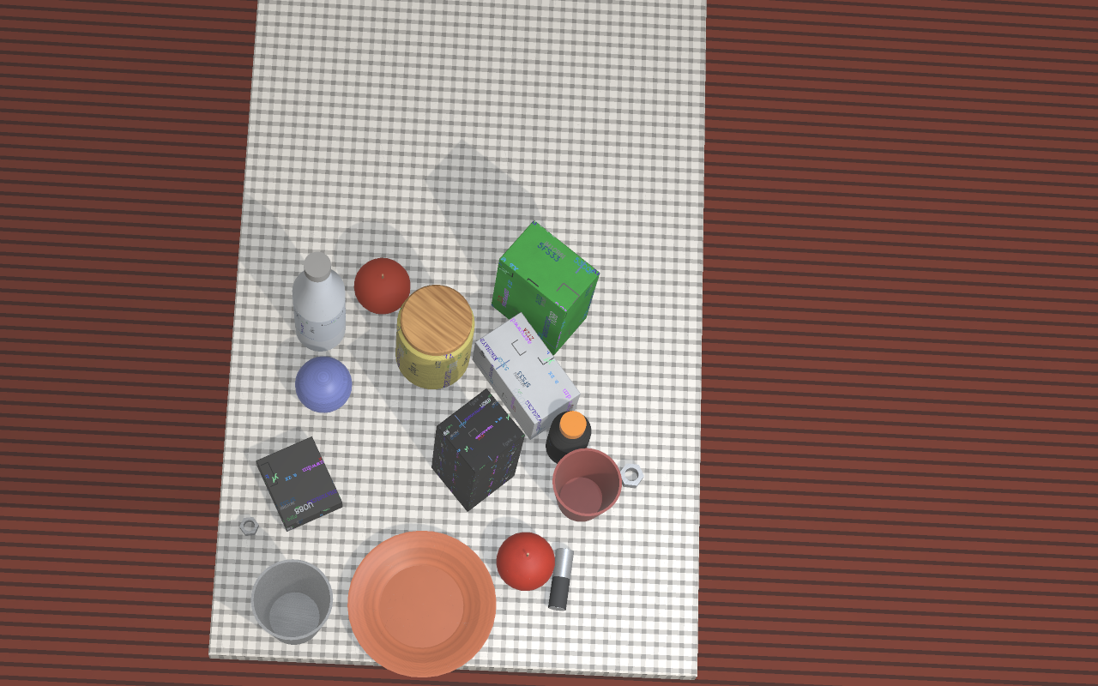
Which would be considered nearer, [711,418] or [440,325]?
[440,325]

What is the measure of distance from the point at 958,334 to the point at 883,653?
512 millimetres

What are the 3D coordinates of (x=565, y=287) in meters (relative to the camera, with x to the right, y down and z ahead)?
(0.019, -0.063, 2.668)

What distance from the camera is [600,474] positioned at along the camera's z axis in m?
2.751

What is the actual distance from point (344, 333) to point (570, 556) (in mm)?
380

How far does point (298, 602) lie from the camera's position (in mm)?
2708

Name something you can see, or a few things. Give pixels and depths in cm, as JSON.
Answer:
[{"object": "cup", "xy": [586, 484], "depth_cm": 277.5}]

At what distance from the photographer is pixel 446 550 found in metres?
2.728

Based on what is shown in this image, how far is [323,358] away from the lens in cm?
274.2

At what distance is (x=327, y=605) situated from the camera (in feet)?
8.632

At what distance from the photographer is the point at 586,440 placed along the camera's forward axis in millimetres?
2716

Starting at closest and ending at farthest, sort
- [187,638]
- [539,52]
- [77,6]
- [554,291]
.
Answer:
[554,291]
[539,52]
[187,638]
[77,6]

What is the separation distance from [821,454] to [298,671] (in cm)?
84.2

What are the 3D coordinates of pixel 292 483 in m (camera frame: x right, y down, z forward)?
(-0.296, 0.162, 2.723)

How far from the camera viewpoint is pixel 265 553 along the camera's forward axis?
107.31 inches

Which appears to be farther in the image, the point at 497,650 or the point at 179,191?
the point at 179,191

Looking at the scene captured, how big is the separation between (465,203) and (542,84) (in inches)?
7.34

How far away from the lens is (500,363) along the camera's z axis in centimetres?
273.8
